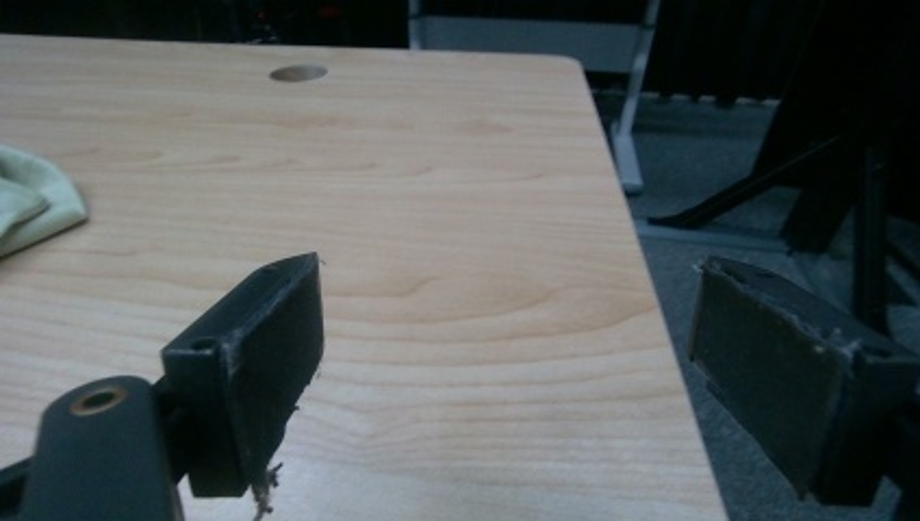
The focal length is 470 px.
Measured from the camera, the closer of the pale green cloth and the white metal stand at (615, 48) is the pale green cloth.
